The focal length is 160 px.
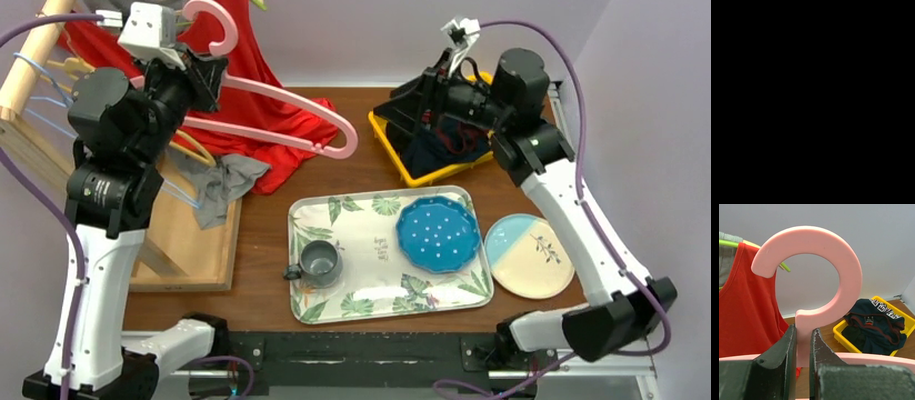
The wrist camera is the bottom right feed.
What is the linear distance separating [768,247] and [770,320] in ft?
1.15

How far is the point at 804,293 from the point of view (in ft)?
2.50

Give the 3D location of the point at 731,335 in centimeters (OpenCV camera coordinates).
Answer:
(-22.5, 8.8, 41.1)

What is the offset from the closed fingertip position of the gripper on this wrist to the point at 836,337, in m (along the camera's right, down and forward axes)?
(0.096, 0.134, 0.567)

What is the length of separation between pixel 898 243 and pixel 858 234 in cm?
23.2

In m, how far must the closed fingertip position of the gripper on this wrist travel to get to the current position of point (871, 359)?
0.07

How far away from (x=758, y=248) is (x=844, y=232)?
1.323 ft

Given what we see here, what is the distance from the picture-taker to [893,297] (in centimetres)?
102.4

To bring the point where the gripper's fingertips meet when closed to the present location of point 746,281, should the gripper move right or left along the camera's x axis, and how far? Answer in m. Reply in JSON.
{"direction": "left", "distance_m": 0.133}

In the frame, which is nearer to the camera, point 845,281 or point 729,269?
point 845,281

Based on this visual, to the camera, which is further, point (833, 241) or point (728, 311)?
point (728, 311)

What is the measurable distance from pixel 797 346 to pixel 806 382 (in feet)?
1.69

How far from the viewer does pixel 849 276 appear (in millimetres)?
111

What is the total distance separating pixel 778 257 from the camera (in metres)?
0.10

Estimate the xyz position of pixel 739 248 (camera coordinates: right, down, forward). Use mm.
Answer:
(-139, -95, 280)

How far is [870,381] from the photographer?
0.03 metres

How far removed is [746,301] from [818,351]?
306mm

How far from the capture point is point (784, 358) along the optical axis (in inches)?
2.98

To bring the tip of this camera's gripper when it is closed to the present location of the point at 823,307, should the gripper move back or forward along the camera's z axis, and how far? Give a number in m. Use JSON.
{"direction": "back", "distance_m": 0.020}

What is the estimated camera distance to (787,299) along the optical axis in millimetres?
752

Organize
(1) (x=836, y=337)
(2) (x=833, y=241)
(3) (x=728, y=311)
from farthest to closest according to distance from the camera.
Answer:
(1) (x=836, y=337) → (3) (x=728, y=311) → (2) (x=833, y=241)

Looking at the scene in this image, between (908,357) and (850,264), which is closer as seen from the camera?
(850,264)

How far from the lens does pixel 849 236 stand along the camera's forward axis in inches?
24.57

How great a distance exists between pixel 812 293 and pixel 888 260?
405 mm

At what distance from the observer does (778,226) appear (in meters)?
0.51

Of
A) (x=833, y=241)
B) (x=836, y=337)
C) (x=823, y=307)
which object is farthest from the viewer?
(x=836, y=337)

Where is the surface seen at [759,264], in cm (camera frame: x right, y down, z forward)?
(-3.8, -2.5, 10.4)
